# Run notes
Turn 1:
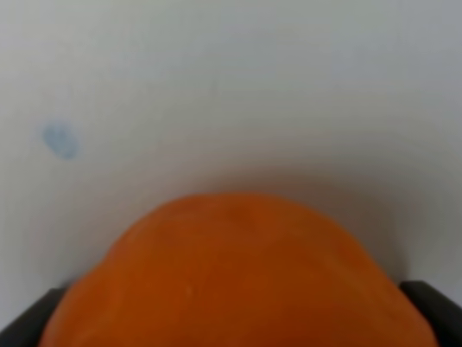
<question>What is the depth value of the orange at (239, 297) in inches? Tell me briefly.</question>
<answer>Somewhere near 3.0in.</answer>
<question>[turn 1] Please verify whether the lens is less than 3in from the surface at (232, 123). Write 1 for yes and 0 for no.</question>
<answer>0</answer>
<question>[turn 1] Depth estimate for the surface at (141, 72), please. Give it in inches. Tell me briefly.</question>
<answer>Looks like 4.2in.</answer>
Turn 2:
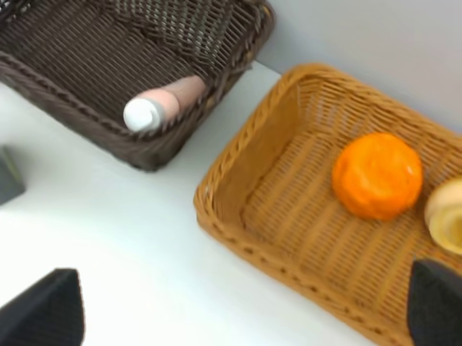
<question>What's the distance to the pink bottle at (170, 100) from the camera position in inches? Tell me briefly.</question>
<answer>Around 12.8in.</answer>
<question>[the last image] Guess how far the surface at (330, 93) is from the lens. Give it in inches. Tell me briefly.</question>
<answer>15.5in from the camera.</answer>
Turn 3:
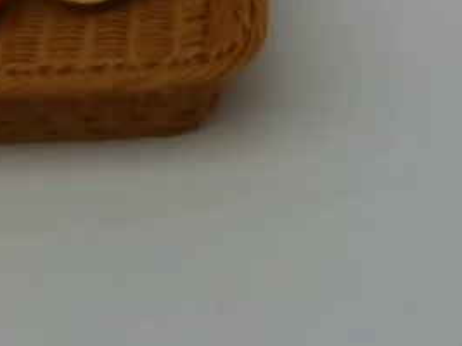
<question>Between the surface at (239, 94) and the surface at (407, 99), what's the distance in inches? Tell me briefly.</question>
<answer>That's roughly 3.6in.</answer>
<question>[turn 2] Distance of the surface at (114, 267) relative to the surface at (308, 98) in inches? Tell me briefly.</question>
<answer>Somewhere around 9.0in.</answer>
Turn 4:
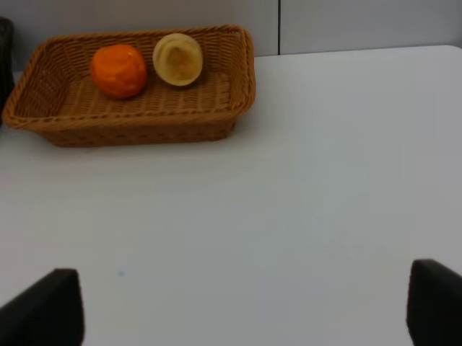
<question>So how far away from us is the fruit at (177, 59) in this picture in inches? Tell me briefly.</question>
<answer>22.1in.</answer>
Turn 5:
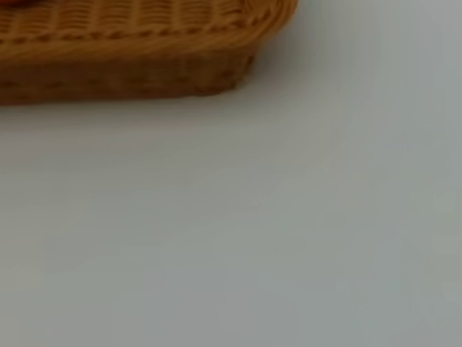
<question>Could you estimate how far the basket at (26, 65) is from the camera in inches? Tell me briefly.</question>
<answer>Maybe 19.4in.</answer>
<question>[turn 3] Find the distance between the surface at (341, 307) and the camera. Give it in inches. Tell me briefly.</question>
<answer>The depth is 18.3in.</answer>
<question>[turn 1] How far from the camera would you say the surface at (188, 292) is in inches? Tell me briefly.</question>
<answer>About 3.1in from the camera.</answer>
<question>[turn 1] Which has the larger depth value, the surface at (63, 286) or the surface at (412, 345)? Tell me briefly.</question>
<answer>Probably the surface at (63, 286).</answer>
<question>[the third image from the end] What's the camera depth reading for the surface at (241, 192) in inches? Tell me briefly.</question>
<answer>It's about 20.5in away.</answer>
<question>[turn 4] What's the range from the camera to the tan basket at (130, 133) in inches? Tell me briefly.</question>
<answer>The tan basket at (130, 133) sits about 20.1in away.</answer>
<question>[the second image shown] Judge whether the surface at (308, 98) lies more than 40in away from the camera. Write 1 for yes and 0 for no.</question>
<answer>0</answer>
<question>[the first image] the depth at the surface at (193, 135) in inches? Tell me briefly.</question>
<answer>Around 4.4in.</answer>
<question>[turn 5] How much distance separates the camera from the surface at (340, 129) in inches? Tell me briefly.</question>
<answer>20.2in from the camera.</answer>
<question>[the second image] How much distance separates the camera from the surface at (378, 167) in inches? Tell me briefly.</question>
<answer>Depth: 13.8in.</answer>
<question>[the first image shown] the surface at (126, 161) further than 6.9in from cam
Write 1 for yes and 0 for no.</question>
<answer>0</answer>
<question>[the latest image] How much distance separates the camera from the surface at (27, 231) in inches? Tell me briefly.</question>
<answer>The surface at (27, 231) sits about 18.8in away.</answer>
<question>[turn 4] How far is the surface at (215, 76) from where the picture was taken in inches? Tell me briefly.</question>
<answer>Roughly 24.3in from the viewpoint.</answer>
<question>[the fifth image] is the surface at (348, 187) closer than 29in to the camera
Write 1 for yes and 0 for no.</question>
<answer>1</answer>
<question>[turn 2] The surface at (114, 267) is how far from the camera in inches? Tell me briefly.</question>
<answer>Somewhere near 14.5in.</answer>
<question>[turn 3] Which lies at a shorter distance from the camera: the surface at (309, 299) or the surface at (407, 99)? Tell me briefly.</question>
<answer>I'd say the surface at (309, 299).</answer>
